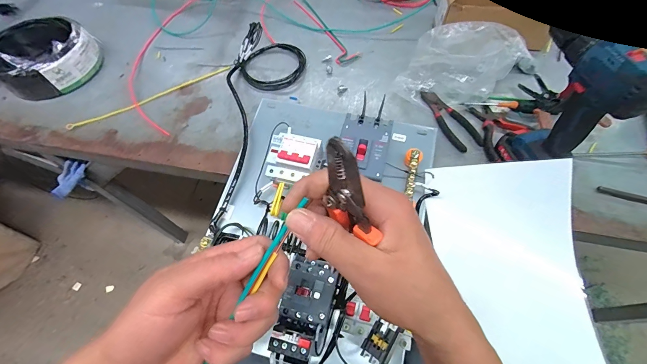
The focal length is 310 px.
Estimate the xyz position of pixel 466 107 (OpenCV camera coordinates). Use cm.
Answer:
(27.1, -14.2, 58.0)

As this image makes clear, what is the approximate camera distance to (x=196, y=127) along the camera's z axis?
58.9cm

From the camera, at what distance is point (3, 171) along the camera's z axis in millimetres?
1254

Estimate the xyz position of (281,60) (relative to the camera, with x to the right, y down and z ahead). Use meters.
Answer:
(-0.093, -0.270, 0.678)

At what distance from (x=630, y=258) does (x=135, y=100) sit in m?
1.444

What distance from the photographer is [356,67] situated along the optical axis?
2.143 feet

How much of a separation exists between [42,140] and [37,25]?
0.299 metres

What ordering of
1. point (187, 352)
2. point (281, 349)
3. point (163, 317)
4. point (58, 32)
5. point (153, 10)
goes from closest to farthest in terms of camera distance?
point (163, 317), point (187, 352), point (281, 349), point (58, 32), point (153, 10)

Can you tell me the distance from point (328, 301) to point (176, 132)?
436mm

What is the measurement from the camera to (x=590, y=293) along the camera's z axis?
3.296ft

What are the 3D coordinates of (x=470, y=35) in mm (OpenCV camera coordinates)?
(258, -258, 538)

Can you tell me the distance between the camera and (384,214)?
0.680 feet

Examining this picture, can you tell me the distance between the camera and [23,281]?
1.092m

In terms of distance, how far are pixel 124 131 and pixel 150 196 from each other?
65.6cm

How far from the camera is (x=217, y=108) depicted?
61.0cm

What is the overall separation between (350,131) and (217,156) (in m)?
0.249

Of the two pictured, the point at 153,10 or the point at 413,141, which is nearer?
the point at 413,141

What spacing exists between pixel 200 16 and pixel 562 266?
899 millimetres

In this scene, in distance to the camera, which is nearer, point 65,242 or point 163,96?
point 163,96

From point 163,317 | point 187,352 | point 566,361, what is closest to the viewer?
point 163,317

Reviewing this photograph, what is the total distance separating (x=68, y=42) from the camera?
0.623 metres

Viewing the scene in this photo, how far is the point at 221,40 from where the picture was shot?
70.2 cm

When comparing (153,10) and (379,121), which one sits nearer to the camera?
(379,121)
